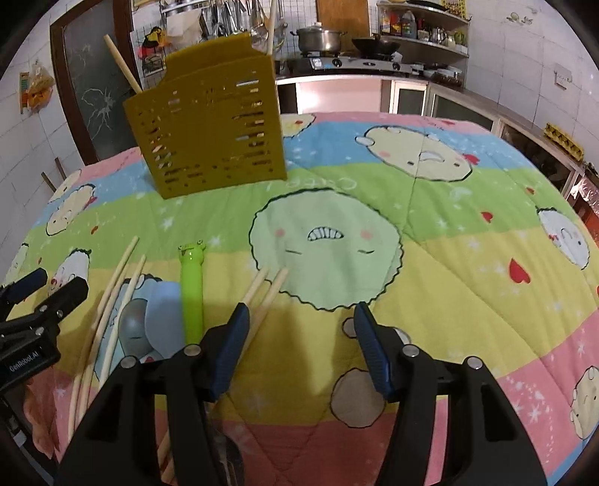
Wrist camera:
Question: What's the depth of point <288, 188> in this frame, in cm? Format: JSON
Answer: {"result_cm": 21.4}

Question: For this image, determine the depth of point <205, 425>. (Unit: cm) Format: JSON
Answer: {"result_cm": 4.5}

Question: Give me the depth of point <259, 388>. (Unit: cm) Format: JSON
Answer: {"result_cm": 10.5}

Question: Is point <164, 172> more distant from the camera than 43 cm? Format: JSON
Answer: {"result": false}

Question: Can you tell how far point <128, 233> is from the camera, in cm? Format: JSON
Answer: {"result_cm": 19.6}

